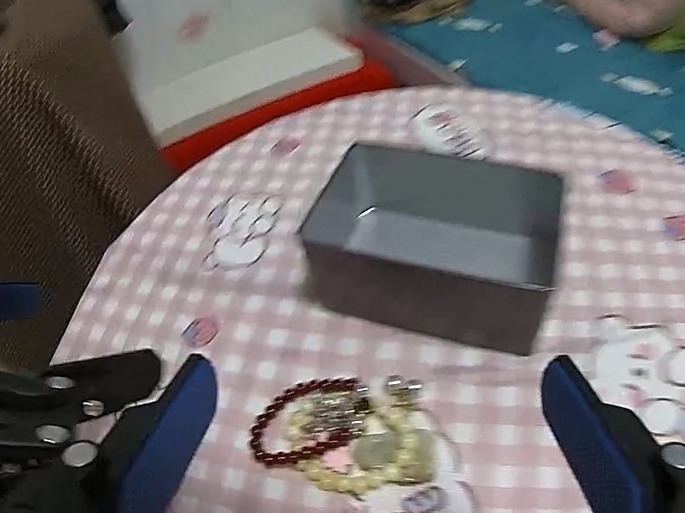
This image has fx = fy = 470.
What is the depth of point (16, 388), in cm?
8.5
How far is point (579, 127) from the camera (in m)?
0.406
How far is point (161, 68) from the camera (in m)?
1.235
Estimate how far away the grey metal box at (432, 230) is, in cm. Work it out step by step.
Real size ~ 11.5 cm
Edges: (412, 330), (447, 156)
Size in pixels = sqrt((447 - 412)**2 + (330 - 156)**2) = 177 px
Depth = focal length * real size / size in pixels = 470 * 11.5 / 177 = 30.5 cm
